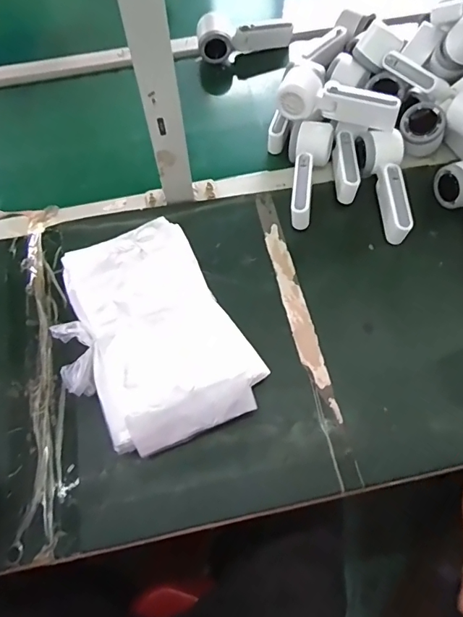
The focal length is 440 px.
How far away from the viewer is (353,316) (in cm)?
55.1

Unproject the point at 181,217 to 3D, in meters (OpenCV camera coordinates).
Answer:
(-0.067, -0.123, 0.591)

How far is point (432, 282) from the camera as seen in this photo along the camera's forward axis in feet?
1.868

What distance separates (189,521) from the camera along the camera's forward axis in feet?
1.462

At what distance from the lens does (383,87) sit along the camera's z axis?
2.154 ft

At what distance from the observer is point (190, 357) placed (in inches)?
18.56

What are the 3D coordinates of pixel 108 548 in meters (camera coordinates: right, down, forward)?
(-0.124, 0.242, 0.440)

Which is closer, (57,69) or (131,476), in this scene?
(131,476)

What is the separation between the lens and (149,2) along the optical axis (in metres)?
0.388

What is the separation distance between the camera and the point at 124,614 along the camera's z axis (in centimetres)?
65.7

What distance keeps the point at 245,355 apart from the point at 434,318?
0.818ft

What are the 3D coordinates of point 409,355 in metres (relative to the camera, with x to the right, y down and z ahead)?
(0.215, 0.056, 0.524)

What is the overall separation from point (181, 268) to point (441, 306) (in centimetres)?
33.3

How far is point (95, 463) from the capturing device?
46.9 centimetres

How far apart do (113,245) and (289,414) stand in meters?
0.284

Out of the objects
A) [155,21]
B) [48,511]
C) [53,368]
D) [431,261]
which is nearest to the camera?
[155,21]

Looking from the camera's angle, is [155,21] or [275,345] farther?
[275,345]

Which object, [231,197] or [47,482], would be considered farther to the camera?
[231,197]

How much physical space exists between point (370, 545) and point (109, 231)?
953 millimetres

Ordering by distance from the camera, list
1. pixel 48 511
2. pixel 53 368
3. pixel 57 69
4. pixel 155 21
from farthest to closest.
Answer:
pixel 57 69 → pixel 53 368 → pixel 48 511 → pixel 155 21

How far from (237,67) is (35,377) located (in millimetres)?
637

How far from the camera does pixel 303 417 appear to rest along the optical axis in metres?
0.492

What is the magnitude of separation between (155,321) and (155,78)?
254 millimetres
